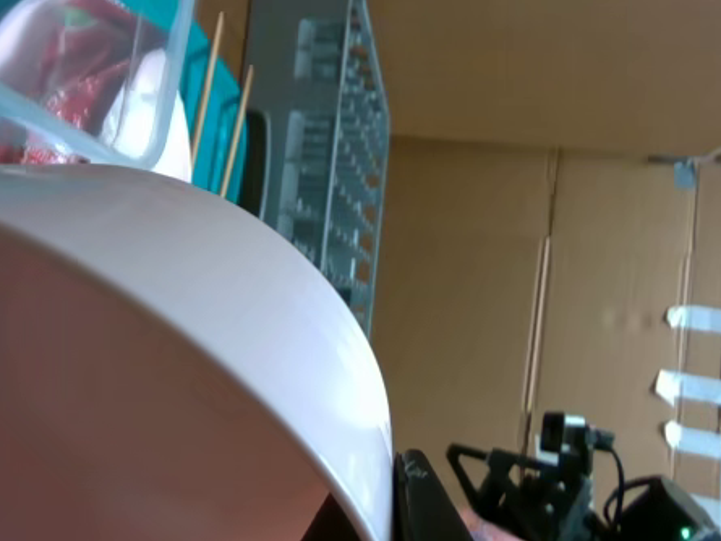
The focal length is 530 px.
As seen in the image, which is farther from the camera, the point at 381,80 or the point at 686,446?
the point at 686,446

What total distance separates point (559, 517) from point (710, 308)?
33.39 inches

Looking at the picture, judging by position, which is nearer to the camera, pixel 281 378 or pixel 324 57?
pixel 281 378

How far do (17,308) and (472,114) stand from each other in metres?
0.975

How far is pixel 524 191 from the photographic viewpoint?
1127 mm

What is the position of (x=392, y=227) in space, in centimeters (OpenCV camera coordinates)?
(7.3, -9.4, 116.4)

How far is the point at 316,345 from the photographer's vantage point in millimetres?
84

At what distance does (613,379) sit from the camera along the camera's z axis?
105.2 centimetres

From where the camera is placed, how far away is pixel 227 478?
0.137m

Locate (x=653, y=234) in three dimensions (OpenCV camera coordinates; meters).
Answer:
(0.620, -0.077, 1.074)

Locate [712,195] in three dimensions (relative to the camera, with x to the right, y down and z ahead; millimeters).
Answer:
(744, -160, 1065)

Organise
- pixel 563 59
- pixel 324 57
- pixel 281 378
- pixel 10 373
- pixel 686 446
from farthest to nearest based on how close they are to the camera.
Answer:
1. pixel 686 446
2. pixel 563 59
3. pixel 324 57
4. pixel 10 373
5. pixel 281 378

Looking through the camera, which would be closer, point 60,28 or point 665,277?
point 60,28

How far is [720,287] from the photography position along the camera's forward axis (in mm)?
1044

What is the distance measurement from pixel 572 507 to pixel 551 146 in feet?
2.779

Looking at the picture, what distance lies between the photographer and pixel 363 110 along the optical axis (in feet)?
2.797

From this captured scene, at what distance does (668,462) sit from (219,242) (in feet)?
3.912

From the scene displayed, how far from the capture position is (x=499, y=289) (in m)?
1.110

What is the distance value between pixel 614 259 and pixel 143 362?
3.668 ft

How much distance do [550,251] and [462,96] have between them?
39.1cm

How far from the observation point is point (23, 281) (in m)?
0.114

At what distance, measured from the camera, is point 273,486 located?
0.134 meters

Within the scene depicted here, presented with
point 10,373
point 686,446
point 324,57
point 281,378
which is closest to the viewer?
point 281,378
